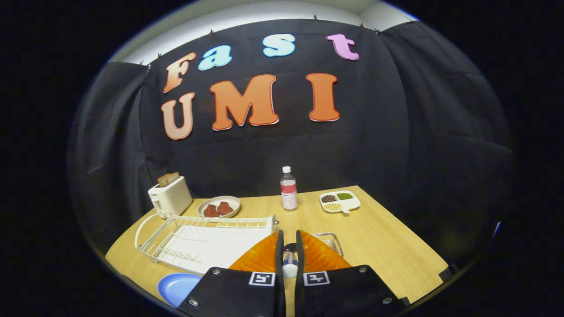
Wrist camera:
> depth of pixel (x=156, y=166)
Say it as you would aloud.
Eight hundred seventeen millimetres.
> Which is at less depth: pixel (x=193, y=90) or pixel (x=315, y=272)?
Pixel (x=315, y=272).
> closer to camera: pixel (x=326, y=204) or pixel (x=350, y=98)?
Pixel (x=326, y=204).
